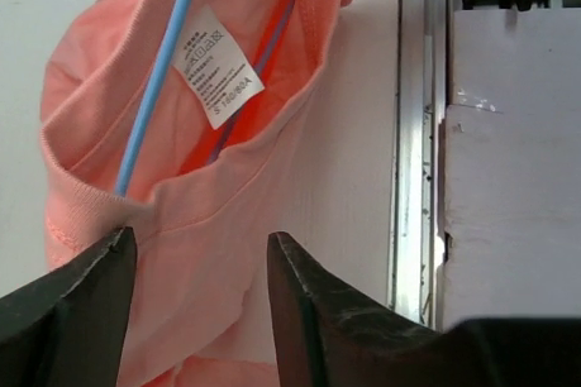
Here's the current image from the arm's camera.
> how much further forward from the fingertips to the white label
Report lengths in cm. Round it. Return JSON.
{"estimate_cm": 7}
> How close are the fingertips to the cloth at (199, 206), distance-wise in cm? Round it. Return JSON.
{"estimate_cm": 3}
